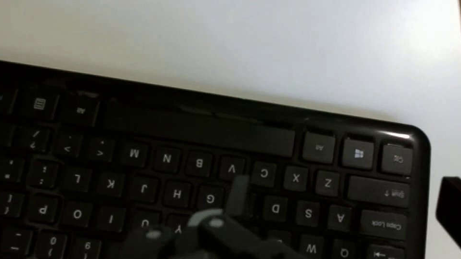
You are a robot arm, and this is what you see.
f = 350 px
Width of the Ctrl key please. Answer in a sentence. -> The true width of the Ctrl key is 19 millimeters.
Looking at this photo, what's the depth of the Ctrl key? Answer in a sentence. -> The distance from the camera to the Ctrl key comes out to 210 millimeters.
